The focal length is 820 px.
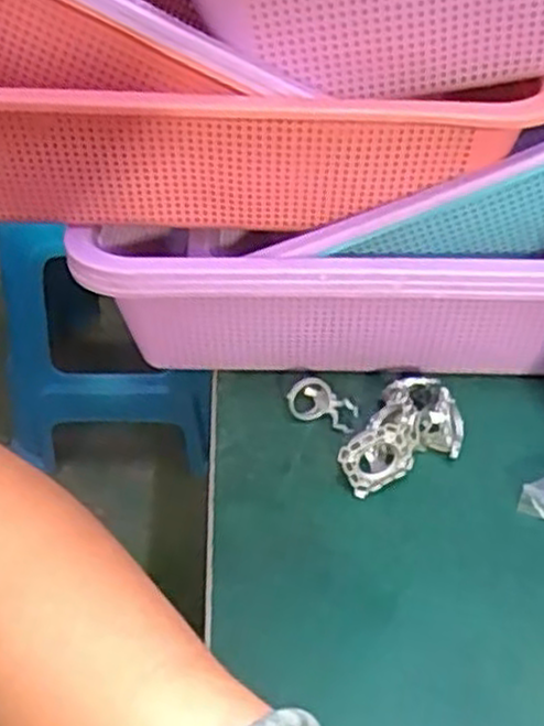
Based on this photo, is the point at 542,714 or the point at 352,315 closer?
the point at 542,714

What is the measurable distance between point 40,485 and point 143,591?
2.43 inches

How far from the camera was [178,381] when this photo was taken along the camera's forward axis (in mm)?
1229

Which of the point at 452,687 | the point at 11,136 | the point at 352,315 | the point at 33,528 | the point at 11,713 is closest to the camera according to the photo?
the point at 11,713

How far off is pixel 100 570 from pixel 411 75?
0.746 feet

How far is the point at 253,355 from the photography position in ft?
1.425

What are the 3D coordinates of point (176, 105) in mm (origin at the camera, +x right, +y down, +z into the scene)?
(-38, -104, 329)

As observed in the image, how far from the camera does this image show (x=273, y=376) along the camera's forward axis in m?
0.449

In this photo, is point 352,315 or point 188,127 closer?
point 188,127

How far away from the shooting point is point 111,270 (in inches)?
14.86

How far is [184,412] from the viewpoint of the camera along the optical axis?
49.13 inches

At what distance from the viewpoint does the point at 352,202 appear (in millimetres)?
380

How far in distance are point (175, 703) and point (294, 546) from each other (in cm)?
12.4

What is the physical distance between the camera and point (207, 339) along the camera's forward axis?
42.0 cm

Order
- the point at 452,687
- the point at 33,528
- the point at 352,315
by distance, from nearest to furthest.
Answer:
1. the point at 33,528
2. the point at 452,687
3. the point at 352,315

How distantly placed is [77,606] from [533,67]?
280 millimetres

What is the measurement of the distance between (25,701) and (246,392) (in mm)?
220

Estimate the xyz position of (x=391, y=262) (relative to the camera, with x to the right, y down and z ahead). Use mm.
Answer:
(54, -46, 374)

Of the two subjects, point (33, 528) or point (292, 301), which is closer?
point (33, 528)

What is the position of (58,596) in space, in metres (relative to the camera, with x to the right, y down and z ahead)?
(-0.070, 0.076, 0.268)

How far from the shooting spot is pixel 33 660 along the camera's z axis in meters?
0.254

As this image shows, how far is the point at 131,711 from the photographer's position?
0.796 feet

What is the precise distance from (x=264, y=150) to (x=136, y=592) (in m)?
0.189
